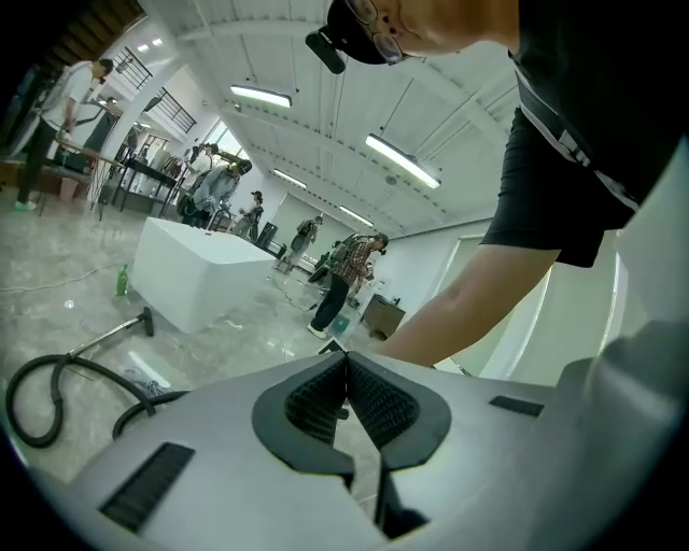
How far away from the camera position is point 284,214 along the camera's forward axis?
17.342 ft

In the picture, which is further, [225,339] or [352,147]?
[352,147]

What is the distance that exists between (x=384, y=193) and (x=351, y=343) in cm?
336.7

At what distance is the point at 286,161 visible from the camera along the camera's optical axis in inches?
168.97

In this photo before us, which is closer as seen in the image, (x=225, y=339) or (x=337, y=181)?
(x=225, y=339)

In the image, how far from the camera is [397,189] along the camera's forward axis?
2.896 metres

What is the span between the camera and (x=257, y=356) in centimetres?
112.9

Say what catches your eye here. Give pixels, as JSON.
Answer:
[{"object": "hose", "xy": [48, 393]}]

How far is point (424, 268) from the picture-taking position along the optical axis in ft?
11.135

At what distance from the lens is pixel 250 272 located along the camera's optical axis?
1525 millimetres

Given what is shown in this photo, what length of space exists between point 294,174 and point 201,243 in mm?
4523

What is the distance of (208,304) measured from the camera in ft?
3.209

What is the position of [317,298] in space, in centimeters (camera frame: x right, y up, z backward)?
(-63.4, -55.6, -371.9)

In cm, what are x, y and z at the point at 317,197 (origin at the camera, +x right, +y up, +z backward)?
(-91.4, 258.5, -511.7)

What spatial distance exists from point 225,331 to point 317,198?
5014 millimetres

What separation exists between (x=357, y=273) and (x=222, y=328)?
151.8 centimetres

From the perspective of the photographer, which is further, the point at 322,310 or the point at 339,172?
the point at 339,172

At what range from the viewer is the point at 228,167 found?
1.543 m
